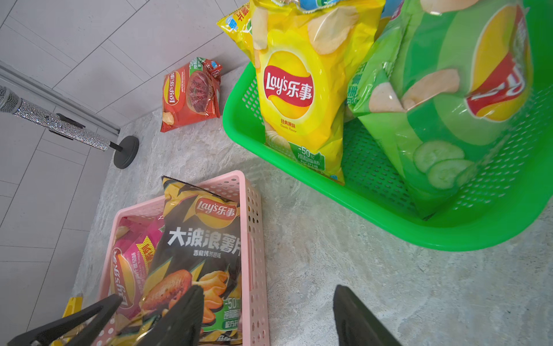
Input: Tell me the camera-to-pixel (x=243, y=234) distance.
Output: ~270 millimeters
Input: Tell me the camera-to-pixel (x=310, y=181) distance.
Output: ~229 millimeters
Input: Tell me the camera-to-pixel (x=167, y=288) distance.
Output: ~236 millimeters
